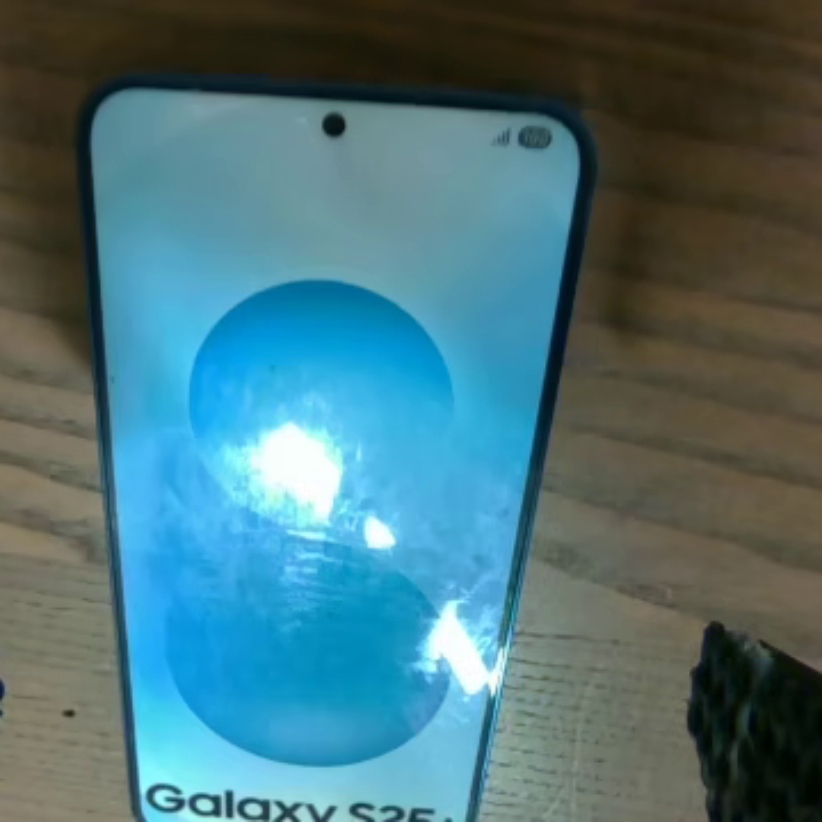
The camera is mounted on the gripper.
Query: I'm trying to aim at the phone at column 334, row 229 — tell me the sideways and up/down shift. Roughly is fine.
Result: Left by 0.00 m, then up by 0.05 m.
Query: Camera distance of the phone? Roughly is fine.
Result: Approximately 0.11 m.
